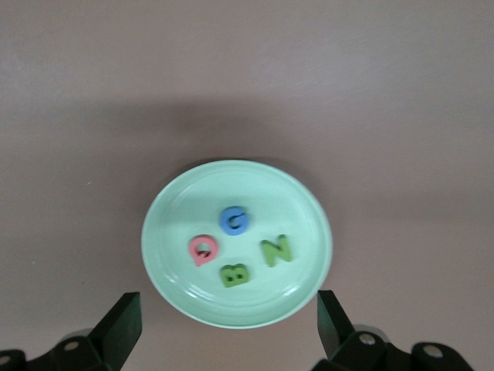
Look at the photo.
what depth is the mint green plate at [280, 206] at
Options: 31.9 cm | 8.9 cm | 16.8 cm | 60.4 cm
31.9 cm
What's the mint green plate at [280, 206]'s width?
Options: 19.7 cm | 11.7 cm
19.7 cm
